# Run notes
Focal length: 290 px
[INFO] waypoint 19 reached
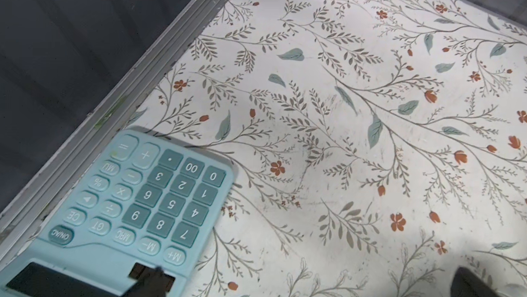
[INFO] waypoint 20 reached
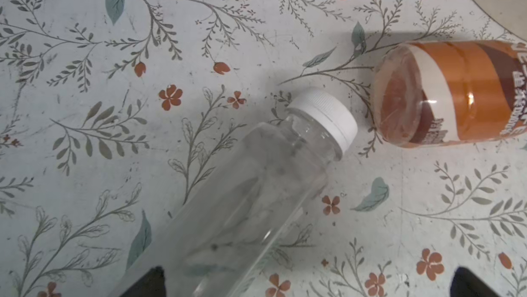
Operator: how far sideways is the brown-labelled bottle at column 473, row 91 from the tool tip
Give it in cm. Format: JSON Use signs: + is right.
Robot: {"right_cm": 8.7}
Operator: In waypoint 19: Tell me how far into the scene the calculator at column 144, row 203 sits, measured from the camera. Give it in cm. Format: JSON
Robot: {"value_cm": 24.1}
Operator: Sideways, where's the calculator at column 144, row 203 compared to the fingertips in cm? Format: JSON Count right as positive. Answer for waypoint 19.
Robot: {"right_cm": -13.3}
